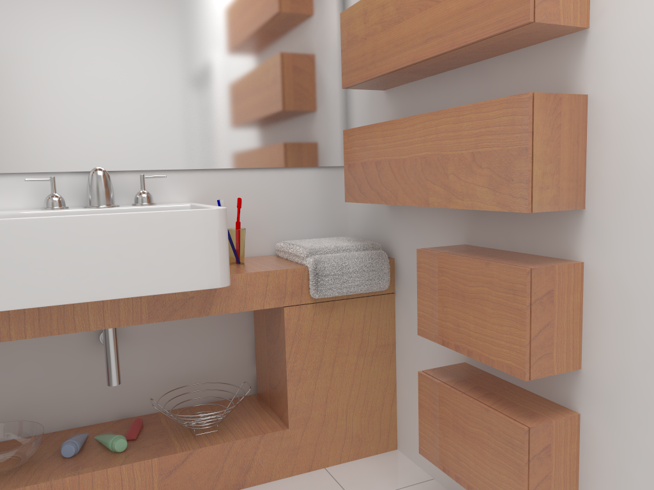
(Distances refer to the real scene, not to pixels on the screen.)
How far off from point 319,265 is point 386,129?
1.60ft

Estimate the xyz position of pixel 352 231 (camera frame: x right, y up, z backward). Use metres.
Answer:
(0.10, 0.06, -2.28)

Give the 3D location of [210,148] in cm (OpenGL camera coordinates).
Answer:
(-42, 35, -204)

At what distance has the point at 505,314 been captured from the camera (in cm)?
125

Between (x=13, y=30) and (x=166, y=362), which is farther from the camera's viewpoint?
(x=166, y=362)

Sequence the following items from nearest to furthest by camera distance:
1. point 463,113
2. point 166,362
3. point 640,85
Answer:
1. point 640,85
2. point 463,113
3. point 166,362

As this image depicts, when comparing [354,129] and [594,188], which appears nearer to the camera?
[594,188]

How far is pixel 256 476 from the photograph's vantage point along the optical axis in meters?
1.86

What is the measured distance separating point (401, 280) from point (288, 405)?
1.86 ft

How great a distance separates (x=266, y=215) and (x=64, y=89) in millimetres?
801

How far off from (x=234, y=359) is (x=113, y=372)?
1.71ft

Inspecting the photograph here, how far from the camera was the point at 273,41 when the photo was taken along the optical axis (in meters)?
2.10

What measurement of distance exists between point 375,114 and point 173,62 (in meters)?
0.73

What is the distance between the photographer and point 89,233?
1.40 meters

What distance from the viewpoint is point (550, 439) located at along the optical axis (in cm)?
126

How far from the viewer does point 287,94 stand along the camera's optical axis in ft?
7.02

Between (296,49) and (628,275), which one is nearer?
(628,275)

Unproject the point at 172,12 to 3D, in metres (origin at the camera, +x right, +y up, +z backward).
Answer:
(-0.53, 0.80, -1.94)

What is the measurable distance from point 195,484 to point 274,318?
1.89ft

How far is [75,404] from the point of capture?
194 centimetres

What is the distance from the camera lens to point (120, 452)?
175 cm

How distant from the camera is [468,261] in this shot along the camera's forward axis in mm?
1359

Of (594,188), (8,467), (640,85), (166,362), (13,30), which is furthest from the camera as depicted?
(166,362)
